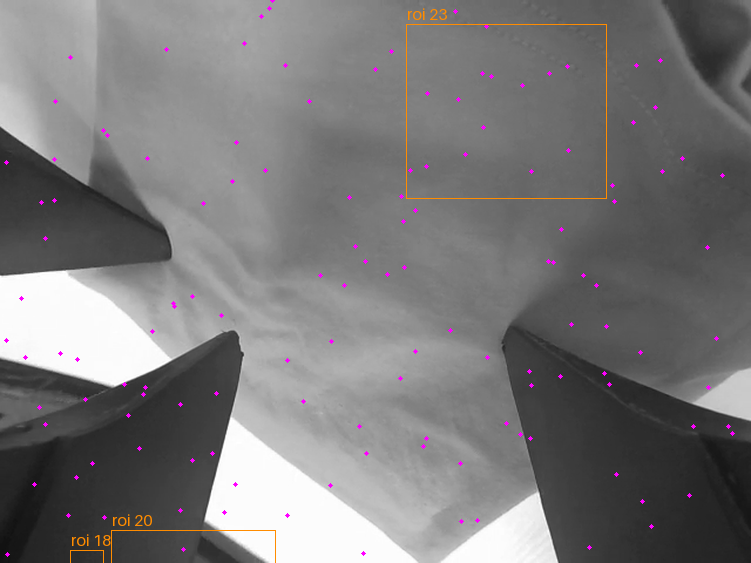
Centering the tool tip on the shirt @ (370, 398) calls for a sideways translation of 0.2 cm left.
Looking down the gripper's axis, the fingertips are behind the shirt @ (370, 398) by 0.5 cm.
